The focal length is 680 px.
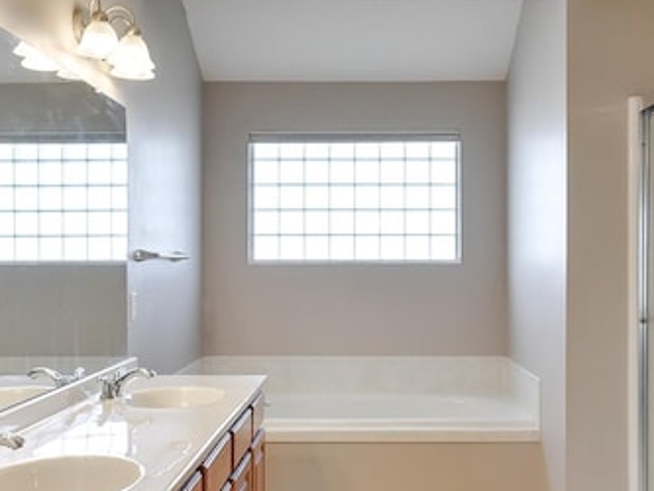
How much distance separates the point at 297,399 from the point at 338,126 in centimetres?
176

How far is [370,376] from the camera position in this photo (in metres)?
4.27

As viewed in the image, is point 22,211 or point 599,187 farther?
point 599,187

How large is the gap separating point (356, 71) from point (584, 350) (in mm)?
2313

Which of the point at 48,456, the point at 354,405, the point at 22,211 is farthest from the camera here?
the point at 354,405

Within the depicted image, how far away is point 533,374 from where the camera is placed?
11.5 ft

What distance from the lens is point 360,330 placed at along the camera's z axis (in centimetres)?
433

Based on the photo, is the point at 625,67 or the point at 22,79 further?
the point at 625,67

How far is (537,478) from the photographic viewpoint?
3.21 metres

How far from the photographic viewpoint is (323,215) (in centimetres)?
456

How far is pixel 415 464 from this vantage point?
3284mm

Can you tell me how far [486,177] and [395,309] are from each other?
3.34 ft

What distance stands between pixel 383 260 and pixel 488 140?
39.7 inches

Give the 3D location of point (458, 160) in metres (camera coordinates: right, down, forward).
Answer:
(0.85, -0.54, 4.38)

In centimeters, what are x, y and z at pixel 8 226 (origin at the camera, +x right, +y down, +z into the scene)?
(-88, -5, 197)

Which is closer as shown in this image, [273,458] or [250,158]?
[273,458]

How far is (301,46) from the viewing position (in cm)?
416

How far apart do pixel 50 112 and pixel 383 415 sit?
105 inches

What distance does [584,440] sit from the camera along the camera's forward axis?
2833mm

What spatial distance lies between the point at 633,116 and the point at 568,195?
0.42 meters

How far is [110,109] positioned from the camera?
8.93 feet

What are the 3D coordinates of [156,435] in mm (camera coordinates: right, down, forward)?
(-468, 524, 1870)

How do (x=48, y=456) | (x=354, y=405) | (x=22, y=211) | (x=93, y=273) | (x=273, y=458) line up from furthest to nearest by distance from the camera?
1. (x=354, y=405)
2. (x=273, y=458)
3. (x=93, y=273)
4. (x=22, y=211)
5. (x=48, y=456)
